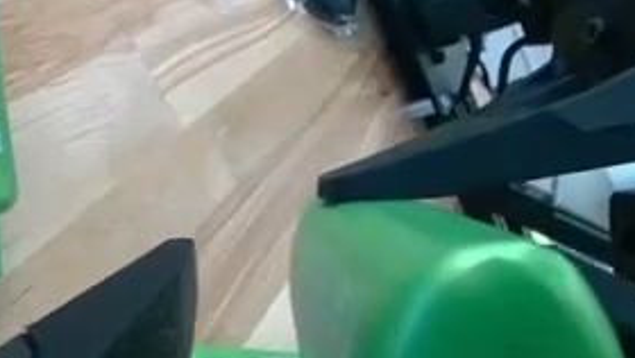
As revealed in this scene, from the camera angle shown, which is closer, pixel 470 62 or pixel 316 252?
pixel 316 252

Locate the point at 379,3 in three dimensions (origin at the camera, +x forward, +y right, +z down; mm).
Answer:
(531, 45, -128)

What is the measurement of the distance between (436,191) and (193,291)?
0.04 m

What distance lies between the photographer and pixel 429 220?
8.9 cm

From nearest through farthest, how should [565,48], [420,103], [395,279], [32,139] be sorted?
[395,279] < [565,48] < [32,139] < [420,103]

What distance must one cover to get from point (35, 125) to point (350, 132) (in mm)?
239

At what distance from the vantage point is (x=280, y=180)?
37.5cm

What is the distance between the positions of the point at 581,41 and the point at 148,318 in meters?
0.11

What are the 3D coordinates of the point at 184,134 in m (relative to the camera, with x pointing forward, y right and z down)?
(0.318, -0.058, -0.019)

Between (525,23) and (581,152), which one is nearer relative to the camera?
(581,152)

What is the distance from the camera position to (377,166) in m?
0.12

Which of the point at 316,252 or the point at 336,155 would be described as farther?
the point at 336,155

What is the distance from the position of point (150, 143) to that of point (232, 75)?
0.08m

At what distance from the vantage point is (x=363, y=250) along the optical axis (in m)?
0.09

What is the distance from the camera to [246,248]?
0.34 m

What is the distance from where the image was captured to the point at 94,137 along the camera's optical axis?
270mm

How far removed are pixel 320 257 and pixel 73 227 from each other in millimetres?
173

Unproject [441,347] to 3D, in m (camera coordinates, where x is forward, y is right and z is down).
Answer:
(0.066, 0.011, 0.015)

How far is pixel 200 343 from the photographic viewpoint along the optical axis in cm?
29.4

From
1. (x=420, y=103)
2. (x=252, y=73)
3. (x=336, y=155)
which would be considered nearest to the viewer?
(x=252, y=73)

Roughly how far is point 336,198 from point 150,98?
0.20m

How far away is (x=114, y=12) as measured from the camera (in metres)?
0.30

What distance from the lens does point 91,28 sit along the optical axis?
282 millimetres
